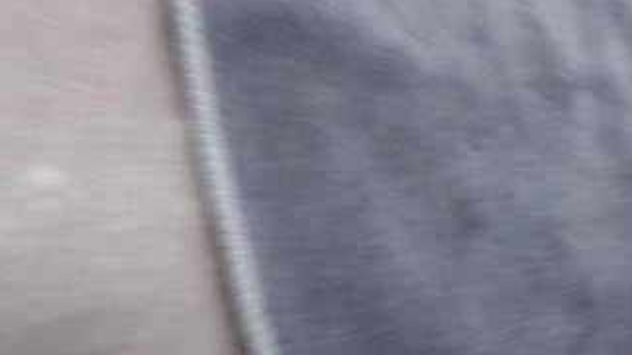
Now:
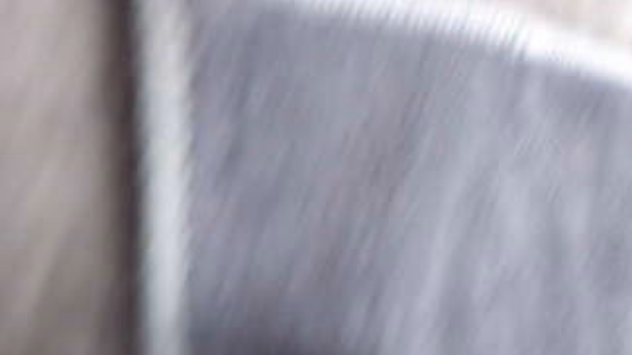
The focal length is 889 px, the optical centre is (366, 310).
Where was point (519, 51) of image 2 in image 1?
out of view
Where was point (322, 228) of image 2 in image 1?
out of view
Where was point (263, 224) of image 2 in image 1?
out of view
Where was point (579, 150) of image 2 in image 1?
out of view
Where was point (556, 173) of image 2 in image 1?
out of view
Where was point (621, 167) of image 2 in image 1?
out of view
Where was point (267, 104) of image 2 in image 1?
out of view
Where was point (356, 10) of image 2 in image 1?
out of view
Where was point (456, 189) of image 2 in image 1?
out of view
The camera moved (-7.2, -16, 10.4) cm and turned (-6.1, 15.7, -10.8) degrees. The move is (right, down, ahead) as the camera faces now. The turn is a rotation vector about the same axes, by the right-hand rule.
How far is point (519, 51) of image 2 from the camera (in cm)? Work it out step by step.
In image 1: out of view, so can't triangulate
Estimated depth ~ 20.4 cm
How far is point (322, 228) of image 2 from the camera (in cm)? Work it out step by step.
In image 1: out of view, so can't triangulate
Estimated depth ~ 15.6 cm
